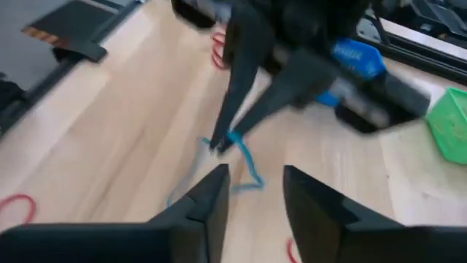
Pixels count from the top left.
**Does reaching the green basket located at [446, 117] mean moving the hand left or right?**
Right.

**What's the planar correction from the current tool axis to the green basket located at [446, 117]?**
Right 30.8 cm / down 4.8 cm.

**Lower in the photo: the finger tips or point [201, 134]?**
The finger tips.

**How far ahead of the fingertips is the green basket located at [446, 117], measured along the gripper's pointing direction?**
~24.3 cm.

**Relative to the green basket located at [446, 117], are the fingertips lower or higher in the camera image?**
Lower.

